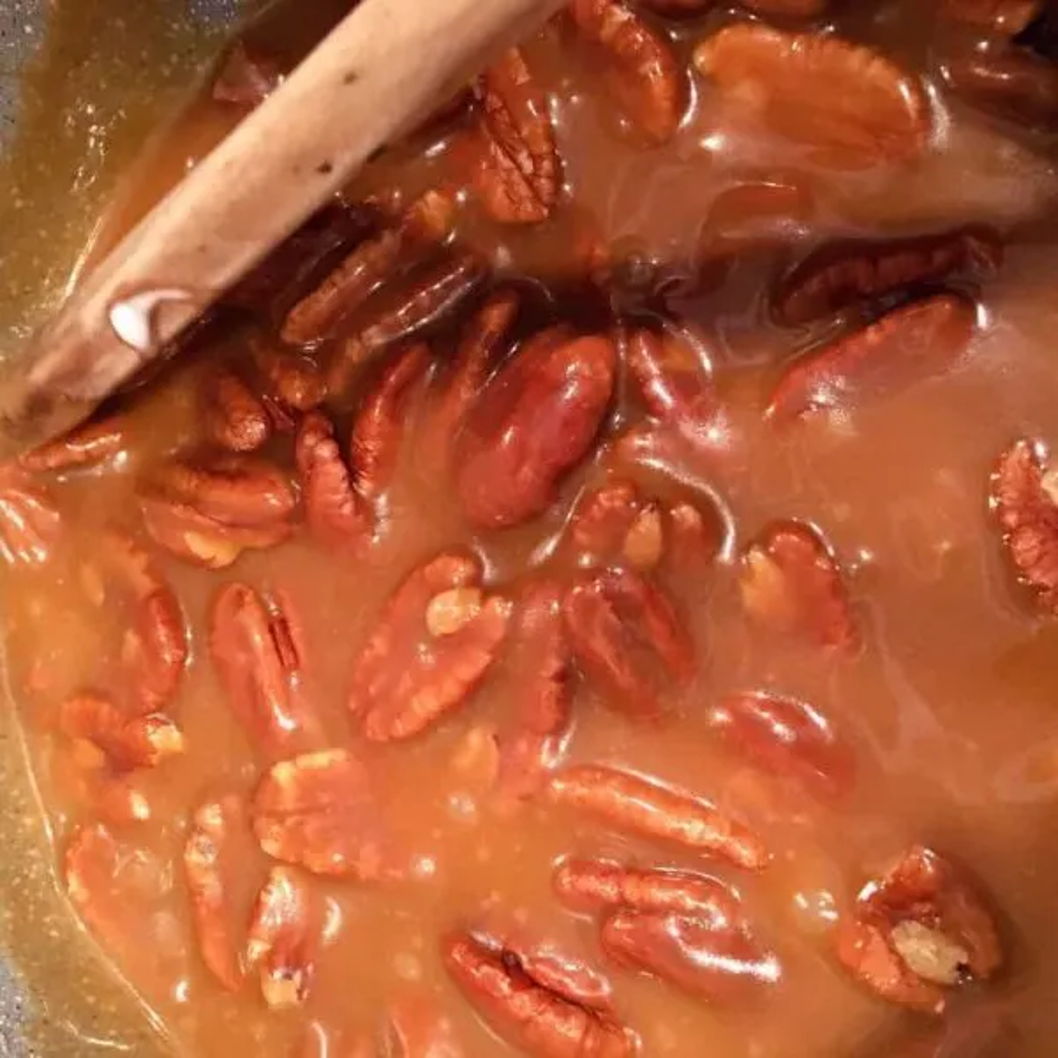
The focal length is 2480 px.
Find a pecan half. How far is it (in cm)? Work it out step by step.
Position in the image: (820, 92)
Opposite edges: (699, 44), (928, 134)
Span in pixels = sqrt((928 - 699)**2 + (134 - 44)**2) = 246 px
Physical span ~ 3.2 cm
Distance = focal length * physical span / span in pixels = 2480 * 3.2 / 246 = 32.3 cm
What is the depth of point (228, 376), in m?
0.351
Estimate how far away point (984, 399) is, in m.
0.320
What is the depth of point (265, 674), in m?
0.346
